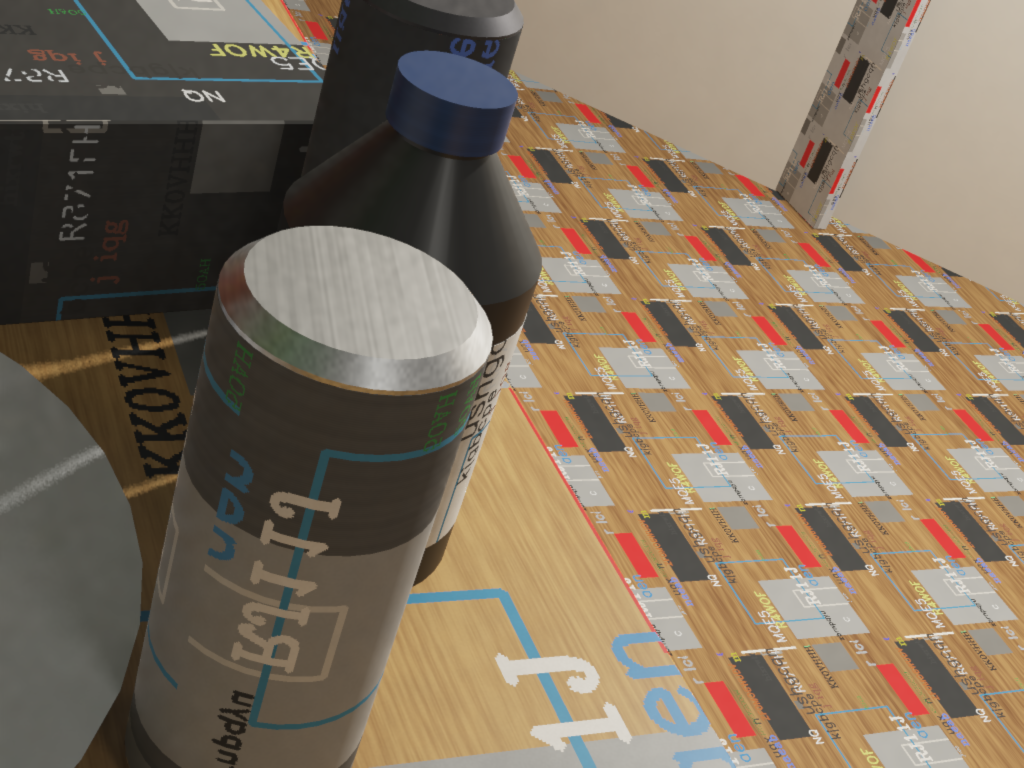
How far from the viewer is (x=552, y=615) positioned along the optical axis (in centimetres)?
42.3

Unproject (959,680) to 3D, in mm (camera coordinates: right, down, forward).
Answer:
(565, 374, 1858)

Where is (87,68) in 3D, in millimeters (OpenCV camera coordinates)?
(-133, -98, 459)

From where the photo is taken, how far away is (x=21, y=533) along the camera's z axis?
372 mm

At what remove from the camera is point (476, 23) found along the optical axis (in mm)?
413

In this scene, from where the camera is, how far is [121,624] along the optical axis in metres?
0.347

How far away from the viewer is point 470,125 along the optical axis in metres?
0.347

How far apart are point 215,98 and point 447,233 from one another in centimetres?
15.0

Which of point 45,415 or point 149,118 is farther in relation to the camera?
point 149,118

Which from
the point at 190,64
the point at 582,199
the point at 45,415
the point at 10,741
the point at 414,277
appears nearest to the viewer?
the point at 414,277

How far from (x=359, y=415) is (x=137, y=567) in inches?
5.02

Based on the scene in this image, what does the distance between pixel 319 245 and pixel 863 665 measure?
165.7 cm

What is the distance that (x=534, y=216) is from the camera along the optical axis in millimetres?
2579

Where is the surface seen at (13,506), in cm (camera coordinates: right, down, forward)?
(-12.8, 3.2, 37.9)

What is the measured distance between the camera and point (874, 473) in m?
2.205

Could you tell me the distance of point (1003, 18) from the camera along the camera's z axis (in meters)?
2.671

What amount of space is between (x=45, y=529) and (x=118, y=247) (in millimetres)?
121

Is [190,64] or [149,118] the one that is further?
[190,64]

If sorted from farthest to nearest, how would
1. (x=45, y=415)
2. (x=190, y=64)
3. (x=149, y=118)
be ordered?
(x=190, y=64) → (x=149, y=118) → (x=45, y=415)

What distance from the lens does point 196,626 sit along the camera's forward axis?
0.297m

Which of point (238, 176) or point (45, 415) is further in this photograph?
point (238, 176)

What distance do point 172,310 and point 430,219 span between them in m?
0.169

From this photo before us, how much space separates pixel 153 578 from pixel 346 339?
155mm
